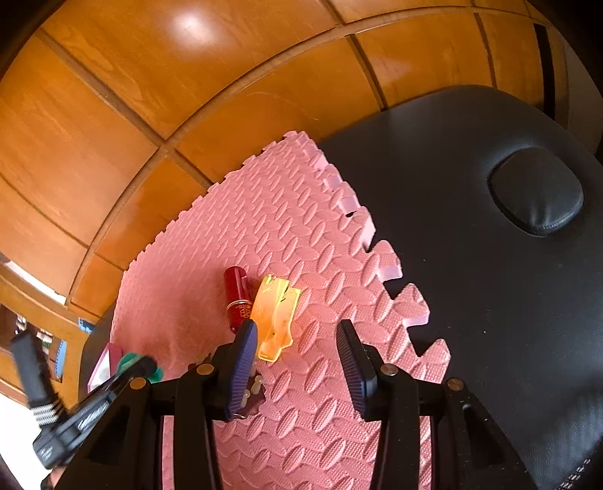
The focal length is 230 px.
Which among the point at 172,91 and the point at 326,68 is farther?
the point at 326,68

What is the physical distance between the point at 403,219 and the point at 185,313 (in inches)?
11.14

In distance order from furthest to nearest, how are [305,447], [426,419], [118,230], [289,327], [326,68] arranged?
[118,230], [326,68], [289,327], [305,447], [426,419]

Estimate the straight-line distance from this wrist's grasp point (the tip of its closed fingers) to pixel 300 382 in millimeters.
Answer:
63

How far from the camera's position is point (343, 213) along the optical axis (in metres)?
0.22

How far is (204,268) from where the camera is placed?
0.30 metres

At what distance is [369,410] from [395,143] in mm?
318

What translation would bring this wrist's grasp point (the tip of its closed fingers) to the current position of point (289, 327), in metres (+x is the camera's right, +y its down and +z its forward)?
(-0.007, 0.016, 0.056)

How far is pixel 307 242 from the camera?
0.746 feet

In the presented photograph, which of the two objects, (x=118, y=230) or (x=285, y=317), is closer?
(x=285, y=317)

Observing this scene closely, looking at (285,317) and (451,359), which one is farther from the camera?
(285,317)

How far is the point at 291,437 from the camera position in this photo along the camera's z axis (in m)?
0.14

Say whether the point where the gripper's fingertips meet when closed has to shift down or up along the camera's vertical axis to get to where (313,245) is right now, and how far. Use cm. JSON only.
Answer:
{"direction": "up", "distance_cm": 5.3}

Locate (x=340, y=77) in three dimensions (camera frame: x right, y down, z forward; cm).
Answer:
(7.8, -33.2, 31.0)

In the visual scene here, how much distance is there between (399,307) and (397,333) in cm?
2.0

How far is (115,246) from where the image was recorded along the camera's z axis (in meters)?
0.47

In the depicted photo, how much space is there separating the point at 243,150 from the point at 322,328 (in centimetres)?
36.3

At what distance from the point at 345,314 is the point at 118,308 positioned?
1.790 ft

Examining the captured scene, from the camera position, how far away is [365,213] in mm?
209

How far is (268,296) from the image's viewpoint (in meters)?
0.19

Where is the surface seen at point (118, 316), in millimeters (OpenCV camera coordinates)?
(-421, 125, 418)

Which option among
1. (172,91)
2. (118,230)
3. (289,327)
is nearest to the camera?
(289,327)

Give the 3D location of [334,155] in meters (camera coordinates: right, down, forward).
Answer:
(0.055, -0.158, 0.314)

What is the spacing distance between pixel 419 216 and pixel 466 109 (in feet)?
0.83

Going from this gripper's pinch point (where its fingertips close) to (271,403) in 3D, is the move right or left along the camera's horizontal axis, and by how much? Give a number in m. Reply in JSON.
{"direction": "left", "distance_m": 0.022}

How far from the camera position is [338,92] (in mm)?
334

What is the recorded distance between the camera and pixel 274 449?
139 millimetres
